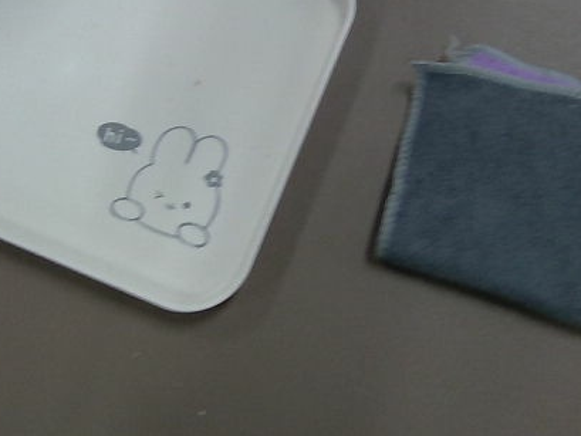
As far as I can tell, the spot at pixel (132, 358) is 35 centimetres from the camera.
The spot at pixel (399, 360) appears at a camera distance of 34 centimetres.
The depth of the spot at pixel (338, 95) is 38 centimetres.
The estimated depth of the spot at pixel (375, 12) from the camera is 39 centimetres.
The spot at pixel (189, 298) lies at roughly 35 centimetres from the camera.
